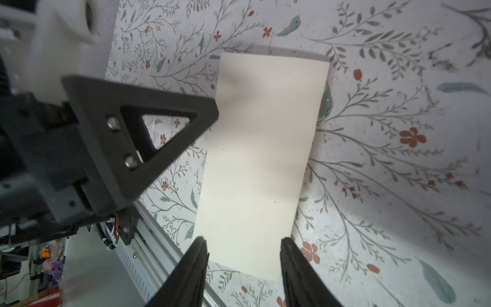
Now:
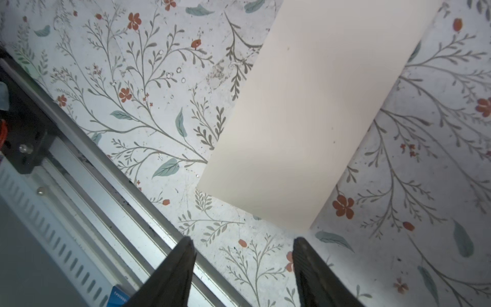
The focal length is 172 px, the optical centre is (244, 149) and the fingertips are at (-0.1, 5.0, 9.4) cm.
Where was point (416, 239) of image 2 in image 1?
[385, 282]
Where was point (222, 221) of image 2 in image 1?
[228, 271]
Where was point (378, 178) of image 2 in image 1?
[331, 222]
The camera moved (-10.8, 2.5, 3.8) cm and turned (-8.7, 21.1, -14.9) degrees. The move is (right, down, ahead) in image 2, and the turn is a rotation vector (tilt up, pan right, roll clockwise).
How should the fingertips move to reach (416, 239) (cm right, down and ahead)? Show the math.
Match in image 1: (385, 282)
Lens distortion: small
With the camera's turn undone = (385, 282) rotated by (8.7, -21.1, 14.9) degrees = (269, 245)
Parallax in x = 269 - 416 = -147 px
Pixels from centre = 269 - 244 = 25 px
Depth = (focal length · move right - pixels from centre · move ahead) / parallax = (172 · (-10.8) - 25 · 3.8) / (-147) = (-1857.6 - 95) / (-147) = -1952.6 / (-147) = 13.3 cm
Right of the camera ≈ 13.4 cm
Down from the camera ≈ 6.6 cm
Offset = (right, down, depth) - fingertips = (13.4, 6.6, 13.3) - (-0.1, 5.0, 9.4) = (13.5, 1.6, 3.9) cm
Is that point where the fingertips would close? no
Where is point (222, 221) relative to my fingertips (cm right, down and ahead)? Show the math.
Match in image 1: (228, 271)
Lens distortion: small
With the camera's turn undone = (228, 271) rotated by (8.7, -21.1, 14.9) degrees = (133, 232)
Parallax in x = 133 - 222 = -89 px
Pixels from centre = 133 - 244 = -111 px
Depth = (focal length · move right - pixels from centre · move ahead) / parallax = (172 · (-10.8) - (-111) · 3.8) / (-89) = (-1857.6 - (-421.8)) / (-89) = -1435.8 / (-89) = 16.1 cm
Right of the camera ≈ -2.1 cm
Down from the camera ≈ 6.4 cm
Offset = (right, down, depth) - fingertips = (-2.1, 6.4, 16.1) - (-0.1, 5.0, 9.4) = (-2.0, 1.4, 6.7) cm
Is that point where the fingertips would close? no
